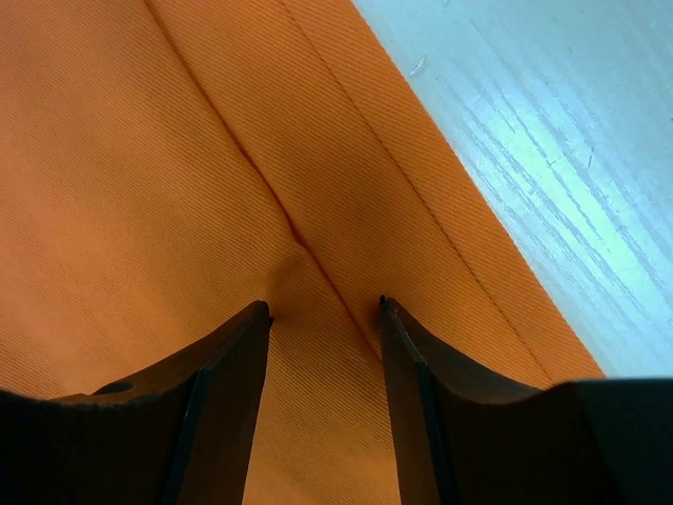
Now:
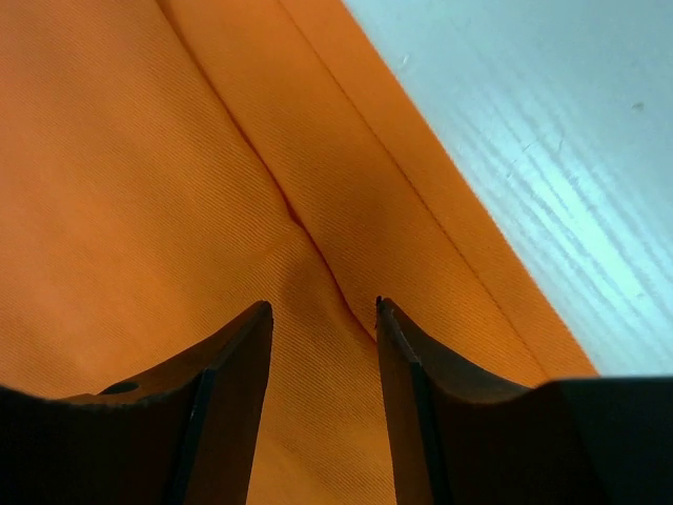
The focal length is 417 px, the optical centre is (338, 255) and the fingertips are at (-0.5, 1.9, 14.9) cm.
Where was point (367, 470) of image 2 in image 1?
[377, 500]
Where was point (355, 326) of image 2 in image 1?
[359, 341]
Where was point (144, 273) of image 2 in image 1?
[135, 295]
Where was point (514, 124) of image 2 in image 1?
[540, 137]
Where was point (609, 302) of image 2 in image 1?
[637, 327]
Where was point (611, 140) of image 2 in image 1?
[646, 155]
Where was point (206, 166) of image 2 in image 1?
[200, 184]
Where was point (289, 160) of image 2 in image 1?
[293, 177]
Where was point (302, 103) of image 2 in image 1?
[306, 114]
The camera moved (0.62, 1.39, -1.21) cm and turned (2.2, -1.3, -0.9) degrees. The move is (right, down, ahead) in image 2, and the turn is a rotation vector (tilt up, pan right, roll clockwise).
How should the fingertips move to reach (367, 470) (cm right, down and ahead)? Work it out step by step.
In image 1: (377, 500)
Lens distortion: small
Corrected for the turn = (377, 500) rotated by (-2.2, 1.3, 0.9) degrees = (384, 523)
Parallax in y = 523 - 470 = 53 px
Pixels from centre = 523 - 255 = 268 px
Depth = (focal length × move down - pixels from centre × move ahead) / parallax = (417 × 1.39 - 268 × (-1.21)) / 53 = (579.63 - (-324.28)) / 53 = 903.91 / 53 = 17.1 cm
Right of the camera = (x - centre x) × depth / focal length = (367 - 338) × 17.1 / 417 = 1.2 cm
Down from the camera = (y - centre y) × depth / focal length = (470 - 255) × 17.1 / 417 = 8.8 cm
From the fingertips = (right, down, depth) - fingertips = (1.2, 8.8, 17.1) - (-0.5, 1.9, 14.9) = (1.7, 6.9, 2.2) cm
Would the fingertips close on that exact spot? no
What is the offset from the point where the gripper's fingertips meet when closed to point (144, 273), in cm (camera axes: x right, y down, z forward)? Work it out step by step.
In image 1: (135, 295)
Lens distortion: small
Corrected for the turn = (135, 295) rotated by (-2.2, 1.3, 0.9) degrees = (145, 308)
Parallax in y = 308 - 273 = 35 px
Pixels from centre = 308 - 255 = 53 px
Depth = (focal length × move down - pixels from centre × move ahead) / parallax = (417 × 1.39 - 53 × (-1.21)) / 35 = (579.63 - (-64.13)) / 35 = 643.76 / 35 = 18.4 cm
Right of the camera = (x - centre x) × depth / focal length = (144 - 338) × 18.4 / 417 = -8.6 cm
Down from the camera = (y - centre y) × depth / focal length = (273 - 255) × 18.4 / 417 = 0.8 cm
From the fingertips = (right, down, depth) - fingertips = (-8.6, 0.8, 18.4) - (-0.5, 1.9, 14.9) = (-8.1, -1.1, 3.5) cm
Would the fingertips close on that exact spot? no
